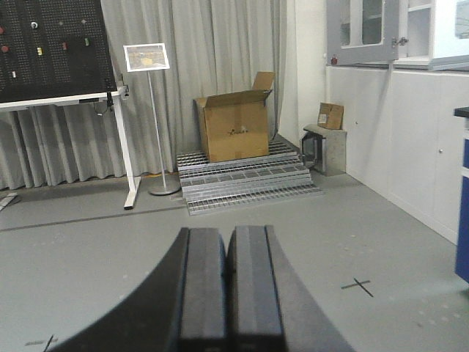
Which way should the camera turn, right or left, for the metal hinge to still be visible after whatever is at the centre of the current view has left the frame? Right
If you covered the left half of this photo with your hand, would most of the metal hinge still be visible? Yes
